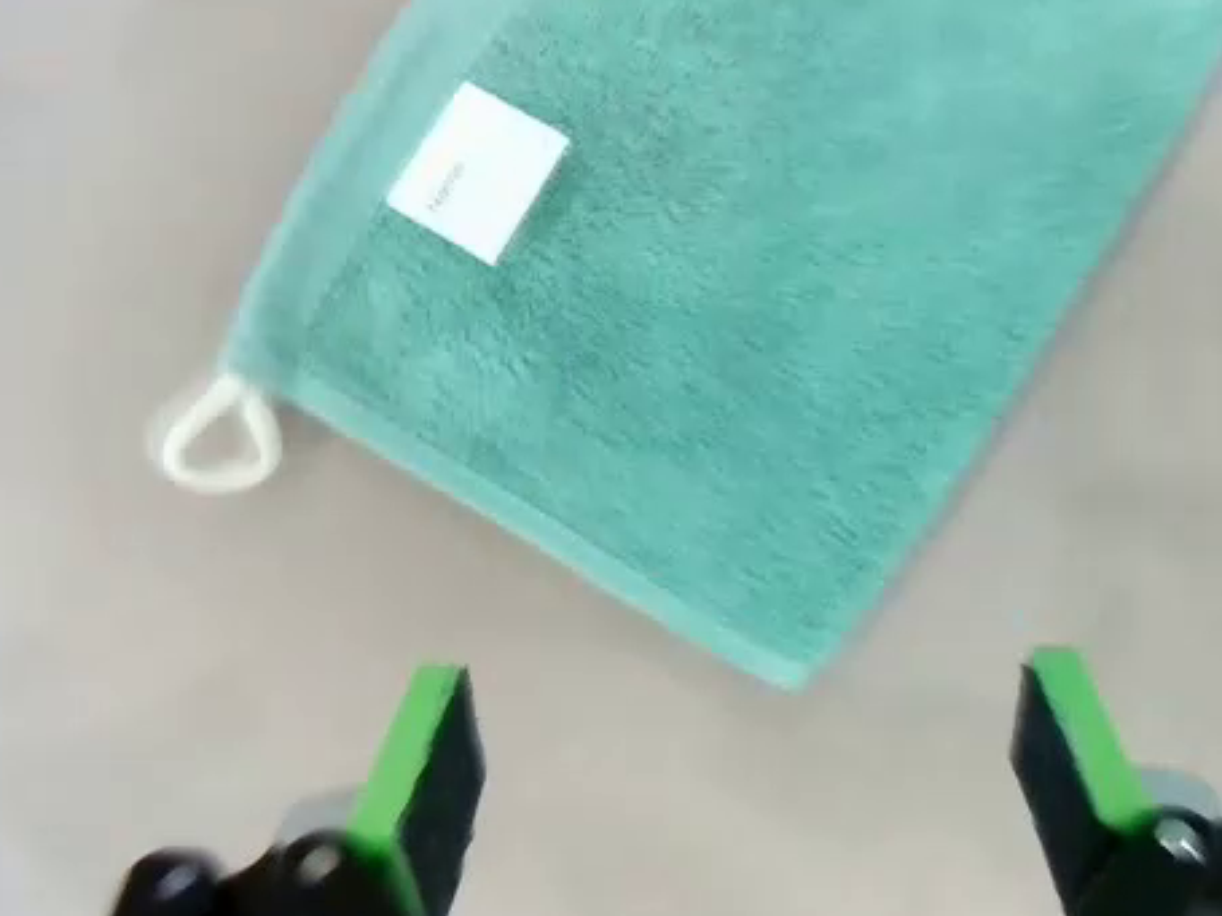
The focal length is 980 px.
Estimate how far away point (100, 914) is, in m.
0.229
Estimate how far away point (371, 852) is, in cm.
9.2
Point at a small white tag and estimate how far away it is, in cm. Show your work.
Pixel: (476, 178)
Opposite edges: (437, 234), (516, 109)
Span in the image = sqrt((516 - 437)**2 + (234 - 109)**2) = 148 px
True span ~ 3.3 cm
Depth = focal length * true span / span in the image = 980 * 3.3 / 148 = 21.9 cm
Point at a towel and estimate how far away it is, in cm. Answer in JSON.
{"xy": [812, 181], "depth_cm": 22.0}
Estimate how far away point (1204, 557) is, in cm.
25.9
